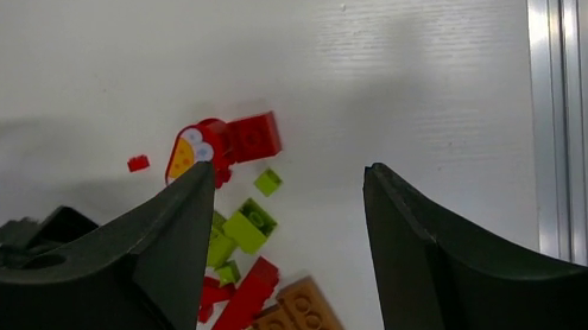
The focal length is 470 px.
How much more must the gripper move forward for its fingers to be level with the green brick at (250,227), in centimeters? Use a full sentence.
The fingertips would draw level with the green brick at (250,227) after a forward move of 7.7cm.

Looking at the image, is the green brick at (250,227) situated on the gripper's left or right? Use a full sentence.
Compared with the jaws, the green brick at (250,227) is off to the left.

